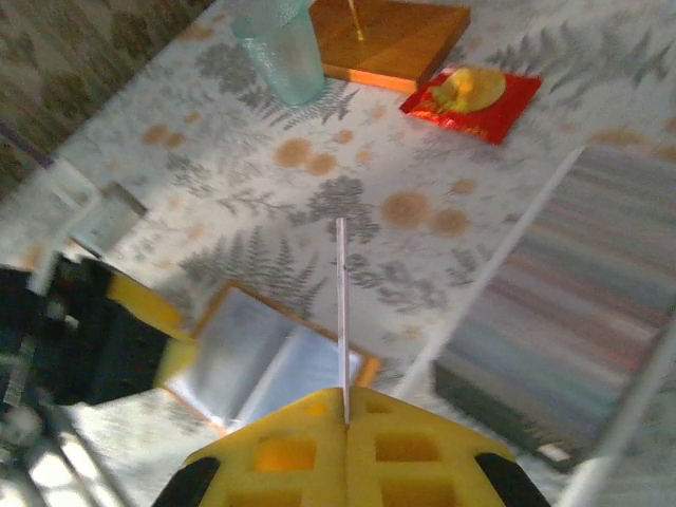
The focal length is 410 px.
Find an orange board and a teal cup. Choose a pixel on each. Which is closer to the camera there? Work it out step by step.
Orange board: pixel (396, 38), depth ≈ 44.7 cm
Teal cup: pixel (280, 43), depth ≈ 40.0 cm
Compare the depths: 40.0 < 44.7
Answer: teal cup
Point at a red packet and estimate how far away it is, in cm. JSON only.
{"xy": [469, 96], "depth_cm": 36.8}
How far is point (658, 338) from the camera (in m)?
0.212
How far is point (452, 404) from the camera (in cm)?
26.6
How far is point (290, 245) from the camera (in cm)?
37.6
